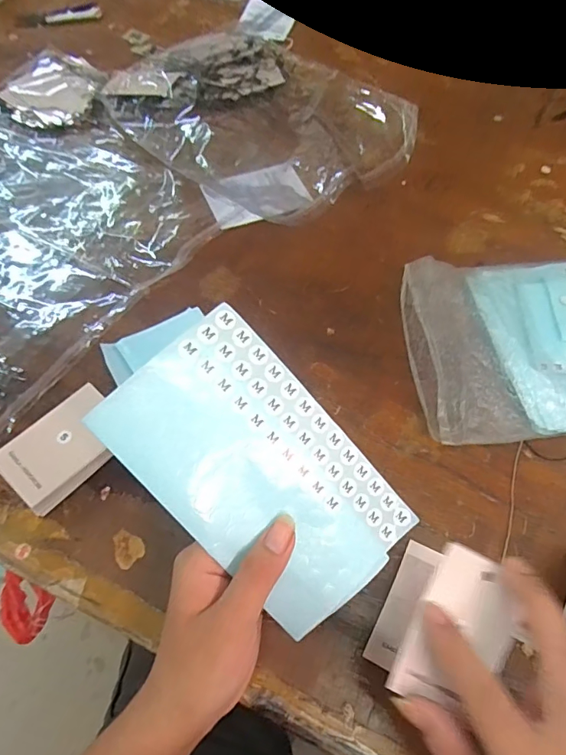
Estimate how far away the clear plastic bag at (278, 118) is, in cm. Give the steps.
Edges: (115, 72), (367, 181)
Real size ≈ 29.1 cm
Apparent size = sqrt((367 - 115)^2 + (181 - 72)^2) = 275 px
Focal length ≈ 460 px
Distance = focal length * real size / apparent size = 460 * 29.1 / 275 = 48.7 cm
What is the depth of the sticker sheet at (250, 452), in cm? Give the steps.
Edges: (124, 338), (363, 588)
Real size ≈ 17.7 cm
Apparent size = sqrt((363 - 124)^2 + (588 - 338)^2) = 346 px
Distance = focal length * real size / apparent size = 460 * 17.7 / 346 = 23.5 cm
